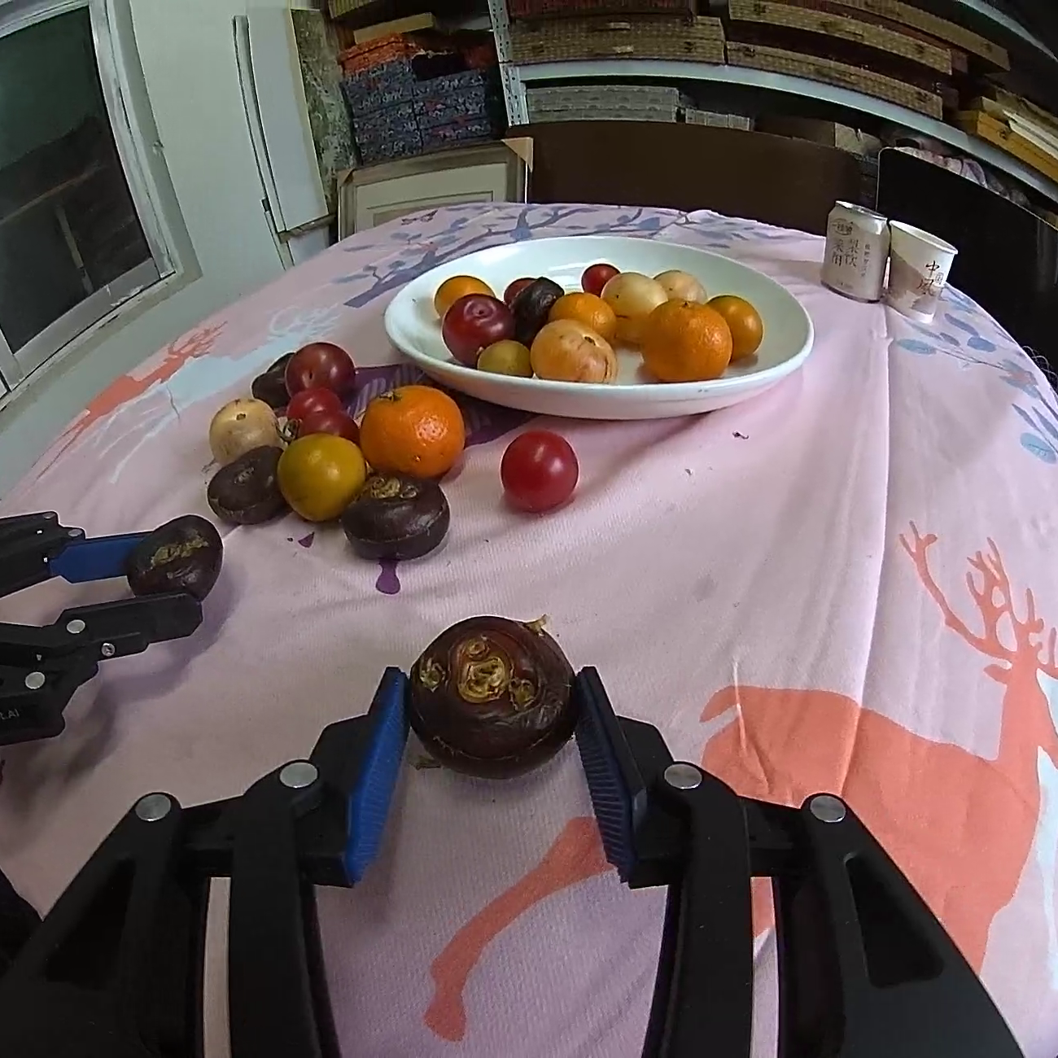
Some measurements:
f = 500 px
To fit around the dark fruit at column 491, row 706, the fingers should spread 3.7 centimeters.
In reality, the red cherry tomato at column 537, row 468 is 2.9 centimeters wide.
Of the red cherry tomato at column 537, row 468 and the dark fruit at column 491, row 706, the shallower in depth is the dark fruit.
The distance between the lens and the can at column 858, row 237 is 28.8 centimeters.
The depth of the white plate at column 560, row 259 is 34.4 centimeters.
